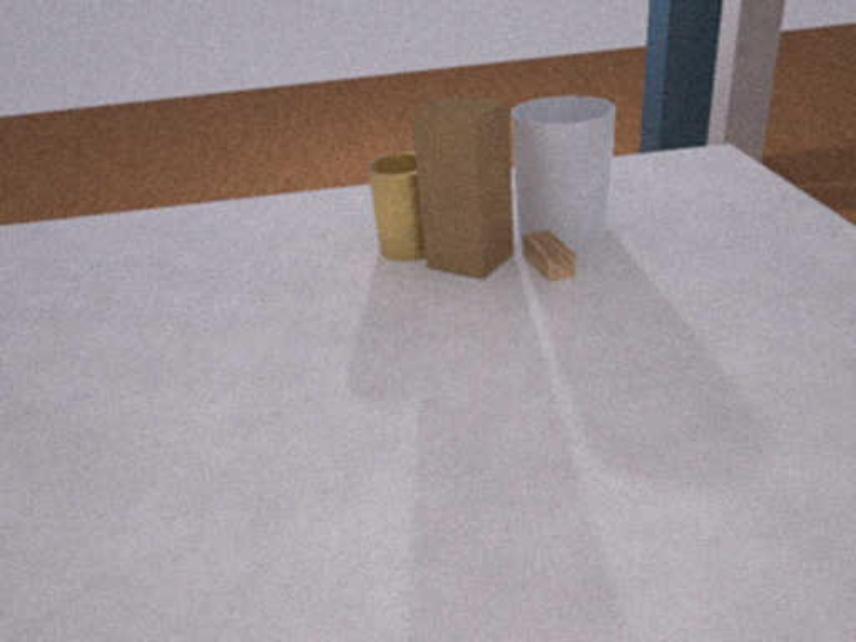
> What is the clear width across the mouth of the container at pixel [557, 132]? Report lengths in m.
0.112
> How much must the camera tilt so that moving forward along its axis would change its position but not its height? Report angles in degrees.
31
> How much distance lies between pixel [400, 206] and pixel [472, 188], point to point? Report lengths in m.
0.107
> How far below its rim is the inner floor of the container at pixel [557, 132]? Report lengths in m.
0.140
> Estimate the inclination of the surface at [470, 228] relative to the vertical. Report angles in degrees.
0
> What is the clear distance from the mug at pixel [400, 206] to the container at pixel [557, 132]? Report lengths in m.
0.091
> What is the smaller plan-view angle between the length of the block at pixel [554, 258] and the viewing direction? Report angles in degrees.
12
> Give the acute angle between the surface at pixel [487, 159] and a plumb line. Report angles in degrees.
0
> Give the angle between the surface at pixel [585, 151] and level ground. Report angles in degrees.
89
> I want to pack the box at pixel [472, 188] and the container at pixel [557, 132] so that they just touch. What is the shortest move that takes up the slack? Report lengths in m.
0.033
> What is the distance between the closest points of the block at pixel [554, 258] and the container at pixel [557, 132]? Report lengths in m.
0.008
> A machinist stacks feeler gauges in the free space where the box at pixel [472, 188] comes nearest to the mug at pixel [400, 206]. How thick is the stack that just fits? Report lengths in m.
0.010
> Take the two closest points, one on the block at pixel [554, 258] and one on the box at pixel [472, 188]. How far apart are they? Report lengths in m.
0.011
